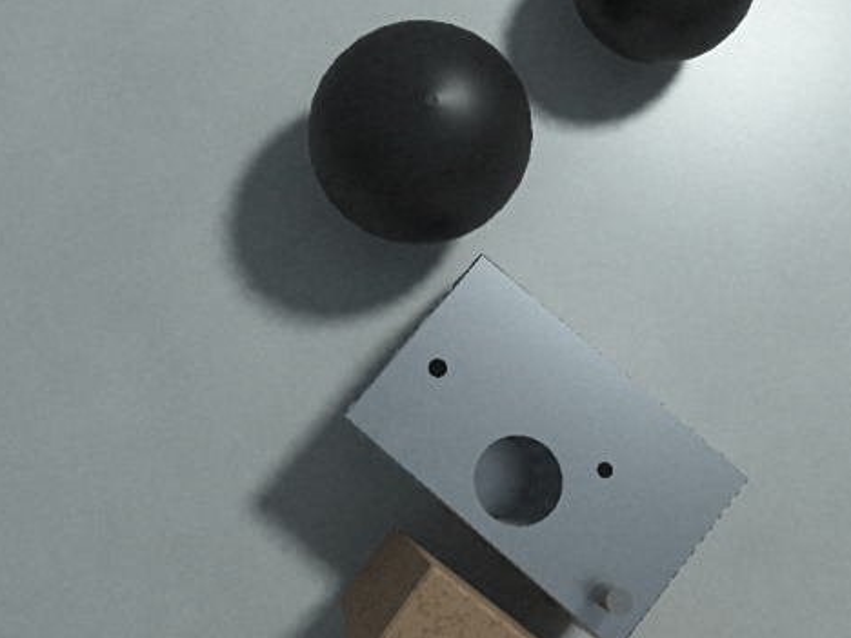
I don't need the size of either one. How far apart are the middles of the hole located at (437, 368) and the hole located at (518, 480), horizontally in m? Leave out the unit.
0.037
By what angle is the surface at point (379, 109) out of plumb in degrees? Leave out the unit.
66
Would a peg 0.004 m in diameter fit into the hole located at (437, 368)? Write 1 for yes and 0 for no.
1
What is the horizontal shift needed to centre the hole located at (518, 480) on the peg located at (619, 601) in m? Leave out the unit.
0.037
